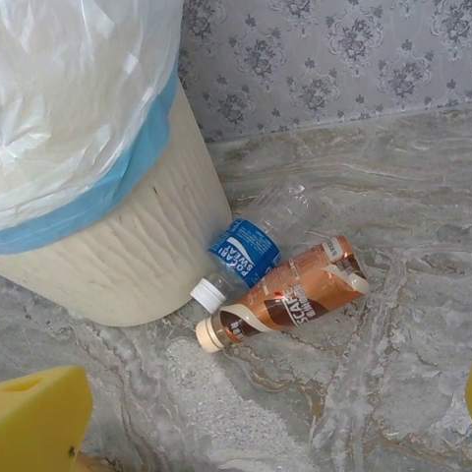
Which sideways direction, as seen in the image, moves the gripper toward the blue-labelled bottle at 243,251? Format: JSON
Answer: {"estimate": "left"}
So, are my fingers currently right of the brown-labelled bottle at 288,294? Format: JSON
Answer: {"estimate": false}
